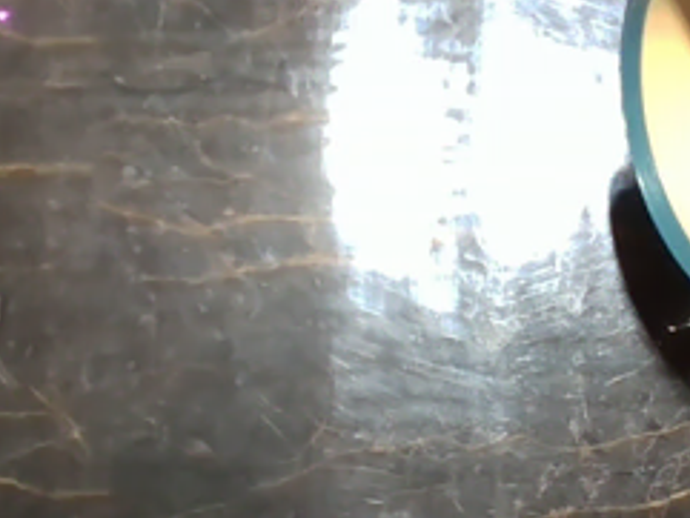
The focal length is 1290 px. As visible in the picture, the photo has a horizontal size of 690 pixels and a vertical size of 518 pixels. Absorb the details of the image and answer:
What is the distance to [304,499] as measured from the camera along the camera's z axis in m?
0.425

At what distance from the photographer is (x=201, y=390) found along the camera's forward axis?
1.419ft

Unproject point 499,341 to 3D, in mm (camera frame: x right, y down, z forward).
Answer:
(50, 27, 420)

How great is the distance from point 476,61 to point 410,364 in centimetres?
10.1

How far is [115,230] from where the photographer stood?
44.0cm

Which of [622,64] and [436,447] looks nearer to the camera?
[622,64]

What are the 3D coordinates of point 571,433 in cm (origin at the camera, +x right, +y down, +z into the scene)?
(7.3, 5.7, 41.5)

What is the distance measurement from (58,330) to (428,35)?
0.505ft

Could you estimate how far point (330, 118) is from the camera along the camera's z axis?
43.2 cm

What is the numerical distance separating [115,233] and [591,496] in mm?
177

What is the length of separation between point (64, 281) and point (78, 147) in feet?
0.144

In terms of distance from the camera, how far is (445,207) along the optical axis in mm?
425

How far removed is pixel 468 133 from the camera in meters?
0.425

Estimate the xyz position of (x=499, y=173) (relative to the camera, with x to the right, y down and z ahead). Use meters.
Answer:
(0.050, -0.028, 0.423)

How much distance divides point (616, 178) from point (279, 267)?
11.4 cm

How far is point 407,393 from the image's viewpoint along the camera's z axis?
423 mm

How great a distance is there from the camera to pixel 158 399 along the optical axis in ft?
1.424

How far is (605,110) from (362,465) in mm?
141

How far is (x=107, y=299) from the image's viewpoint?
439 mm
